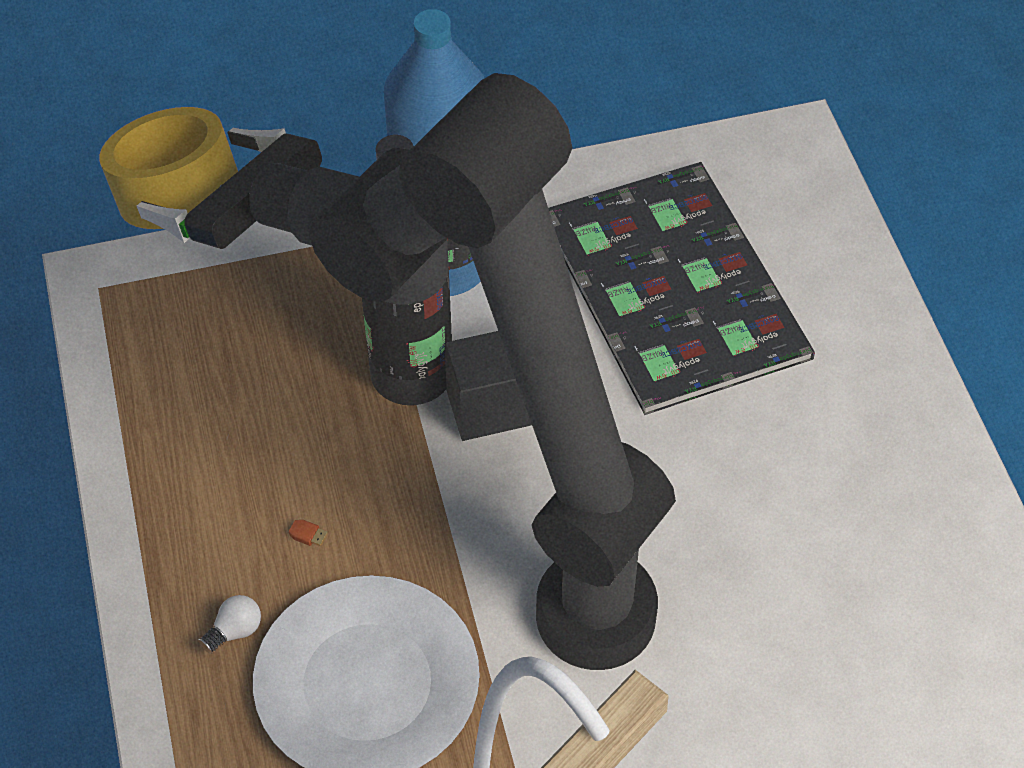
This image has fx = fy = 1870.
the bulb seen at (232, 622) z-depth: 1.53 m
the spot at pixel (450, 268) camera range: 1.73 m
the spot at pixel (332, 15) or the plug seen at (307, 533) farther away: The spot at pixel (332, 15)
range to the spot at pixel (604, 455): 1.35 m
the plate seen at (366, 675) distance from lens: 1.53 m
